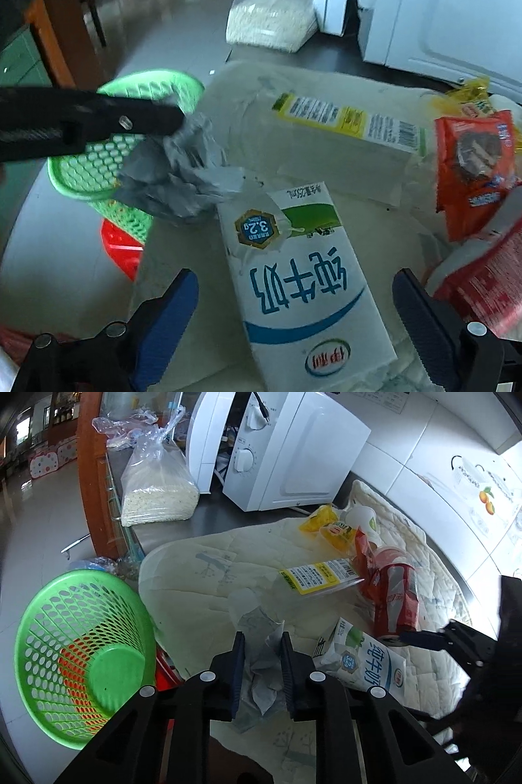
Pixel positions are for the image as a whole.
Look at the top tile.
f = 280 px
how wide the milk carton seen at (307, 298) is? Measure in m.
Just about 0.06 meters.
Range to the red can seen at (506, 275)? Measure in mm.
The red can seen at (506, 275) sits about 109 millimeters away.
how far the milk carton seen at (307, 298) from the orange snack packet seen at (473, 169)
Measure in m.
approx 0.14 meters
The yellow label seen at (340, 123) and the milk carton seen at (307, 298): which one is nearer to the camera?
The milk carton is closer.
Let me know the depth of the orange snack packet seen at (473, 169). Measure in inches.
6 inches from the camera.
